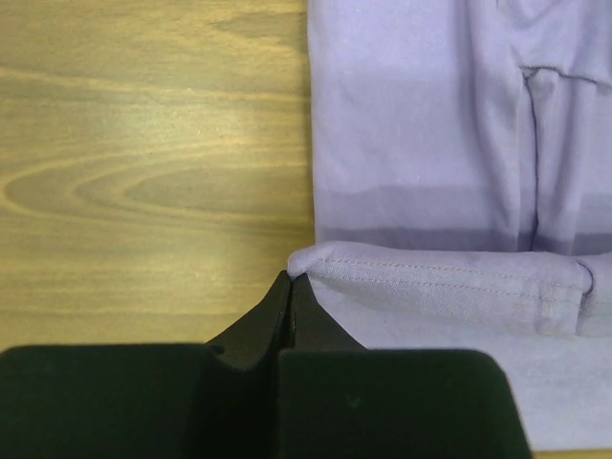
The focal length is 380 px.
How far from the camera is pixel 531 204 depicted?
0.189 m

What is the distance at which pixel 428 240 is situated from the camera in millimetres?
191

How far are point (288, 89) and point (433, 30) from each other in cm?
7.0

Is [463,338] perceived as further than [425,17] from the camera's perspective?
Yes

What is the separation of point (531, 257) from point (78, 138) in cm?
21.8

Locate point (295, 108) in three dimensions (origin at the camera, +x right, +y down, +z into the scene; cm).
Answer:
(-0.6, -5.9, 17.5)

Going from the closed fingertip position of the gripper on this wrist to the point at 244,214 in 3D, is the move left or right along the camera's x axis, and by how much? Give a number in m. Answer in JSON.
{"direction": "left", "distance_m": 0.026}

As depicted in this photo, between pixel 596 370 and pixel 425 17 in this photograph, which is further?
pixel 596 370

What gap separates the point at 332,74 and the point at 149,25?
0.083 m

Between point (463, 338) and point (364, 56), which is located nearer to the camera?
point (364, 56)

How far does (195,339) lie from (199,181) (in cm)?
8.8

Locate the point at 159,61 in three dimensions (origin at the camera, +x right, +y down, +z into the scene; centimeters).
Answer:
(-6.7, -7.8, 16.6)

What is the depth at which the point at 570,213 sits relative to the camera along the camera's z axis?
183mm

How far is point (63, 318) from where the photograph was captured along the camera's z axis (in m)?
0.197

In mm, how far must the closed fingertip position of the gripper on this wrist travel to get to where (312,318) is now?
55

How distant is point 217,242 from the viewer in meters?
0.191

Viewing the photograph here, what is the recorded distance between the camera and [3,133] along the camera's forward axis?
17.0 centimetres

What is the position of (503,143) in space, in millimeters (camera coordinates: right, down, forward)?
(92, -43, 175)

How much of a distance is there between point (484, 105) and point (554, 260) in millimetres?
79

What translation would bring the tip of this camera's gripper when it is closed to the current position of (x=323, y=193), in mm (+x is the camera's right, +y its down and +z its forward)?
(13, -36, 31)

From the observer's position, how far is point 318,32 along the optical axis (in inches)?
6.40

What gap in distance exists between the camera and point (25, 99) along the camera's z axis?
0.167 metres

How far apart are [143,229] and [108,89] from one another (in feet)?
0.219

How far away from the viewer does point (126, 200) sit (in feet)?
0.597

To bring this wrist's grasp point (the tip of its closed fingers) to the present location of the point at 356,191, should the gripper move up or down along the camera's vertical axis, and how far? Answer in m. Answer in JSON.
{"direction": "up", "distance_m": 0.037}
